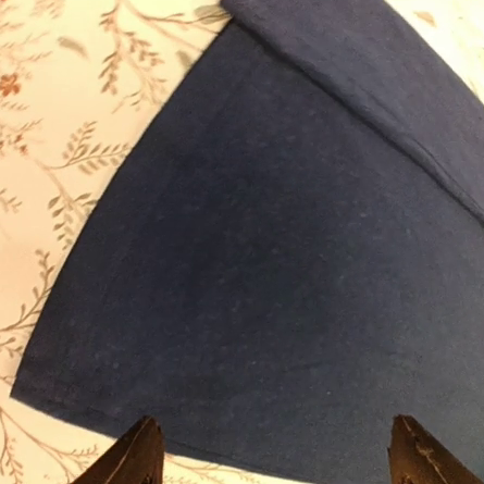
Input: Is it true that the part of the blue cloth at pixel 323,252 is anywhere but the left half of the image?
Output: yes
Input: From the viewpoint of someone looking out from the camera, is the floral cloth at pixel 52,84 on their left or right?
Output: left
